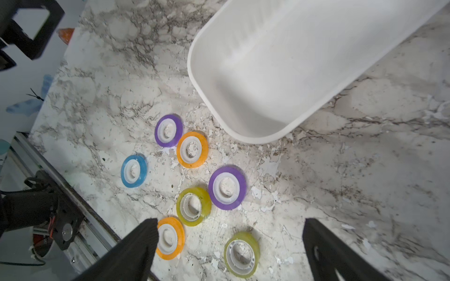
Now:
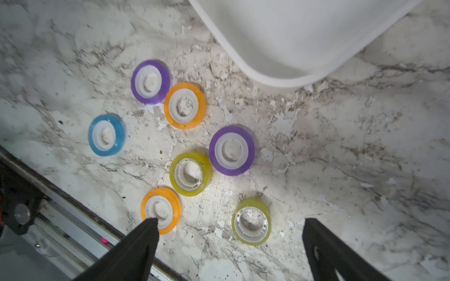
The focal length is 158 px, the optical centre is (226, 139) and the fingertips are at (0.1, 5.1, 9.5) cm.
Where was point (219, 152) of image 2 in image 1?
[217, 188]
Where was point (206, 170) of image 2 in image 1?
[204, 204]
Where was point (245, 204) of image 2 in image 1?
[236, 237]
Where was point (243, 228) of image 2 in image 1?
[234, 260]
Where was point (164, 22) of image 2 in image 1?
[181, 87]
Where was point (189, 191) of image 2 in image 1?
[190, 222]
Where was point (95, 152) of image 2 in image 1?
[124, 184]
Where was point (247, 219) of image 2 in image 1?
[239, 252]
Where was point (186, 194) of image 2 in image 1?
[188, 224]
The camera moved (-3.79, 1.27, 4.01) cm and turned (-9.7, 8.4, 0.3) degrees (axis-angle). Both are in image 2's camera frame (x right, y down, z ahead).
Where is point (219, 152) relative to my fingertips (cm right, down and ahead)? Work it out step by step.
Same point in image 1: (217, 188)
Lens distortion: small
Without the rotation = (217, 188) rotated by (9.7, -8.4, -0.3) degrees = (194, 161)
Shift in x = 194 - 219 = -25 px
Pixels from centre = 194 - 226 = -32 px
Depth = (focal length · move right - pixels from centre · move ahead) / shift = (158 · (-3.79) - (-32) · 4.01) / (-25) = (-598.82 - (-128.32)) / (-25) = -470.5 / (-25) = 18.8 cm
Right of the camera ≈ -0.7 cm
Down from the camera ≈ 1.4 cm
Offset = (right, down, depth) - fingertips = (-0.7, 1.4, 18.8) - (0.1, 5.1, 9.5) = (-0.8, -3.7, 9.3) cm
Is that point where the fingertips would close? no
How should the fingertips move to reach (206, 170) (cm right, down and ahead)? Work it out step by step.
Same point in image 1: (204, 204)
Lens distortion: small
Without the rotation = (204, 204) rotated by (9.7, -8.4, -0.3) degrees = (182, 176)
Shift in x = 182 - 206 = -24 px
Pixels from centre = 182 - 226 = -44 px
Depth = (focal length · move right - pixels from centre · move ahead) / shift = (158 · (-3.79) - (-44) · 4.01) / (-24) = (-598.82 - (-176.44)) / (-24) = -422.38 / (-24) = 17.6 cm
Right of the camera ≈ -2.2 cm
Down from the camera ≈ 3.3 cm
Offset = (right, down, depth) - fingertips = (-2.2, 3.3, 17.6) - (0.1, 5.1, 9.5) = (-2.3, -1.8, 8.1) cm
Is that point where the fingertips would close? no
